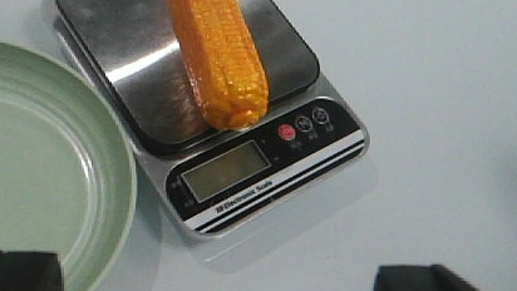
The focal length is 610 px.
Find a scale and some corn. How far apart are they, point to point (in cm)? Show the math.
Scale: pixel (217, 177), depth ≈ 36.9 cm
Corn: pixel (217, 47), depth ≈ 34.9 cm
Difference across the image ≈ 7.5 cm
Depth difference = 36.9 - 34.9 = 2.0 cm
Distance = √(difference across the image² + depth difference²) = √(7.5² + 2.0²) = 7.8 cm
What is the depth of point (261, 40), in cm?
41.0
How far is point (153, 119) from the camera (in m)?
0.362
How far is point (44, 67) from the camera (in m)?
0.378
